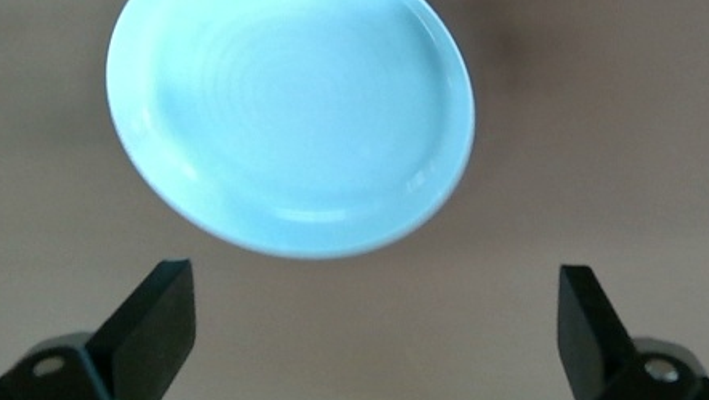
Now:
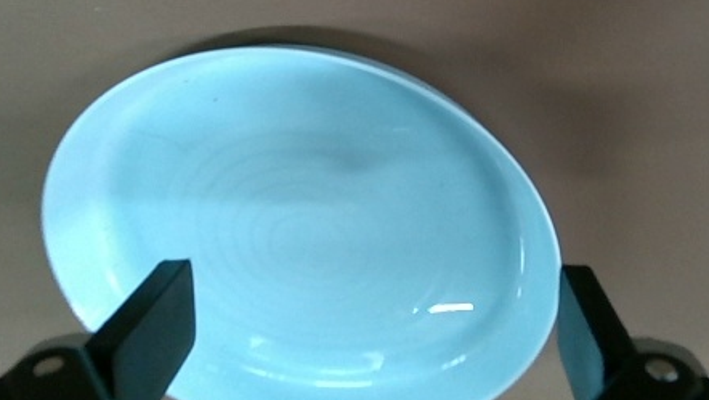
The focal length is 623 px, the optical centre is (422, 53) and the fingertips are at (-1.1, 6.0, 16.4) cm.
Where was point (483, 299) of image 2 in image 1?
[420, 149]
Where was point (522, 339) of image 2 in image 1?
[447, 173]
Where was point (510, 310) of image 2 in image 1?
[439, 155]
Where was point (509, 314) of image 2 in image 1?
[438, 157]
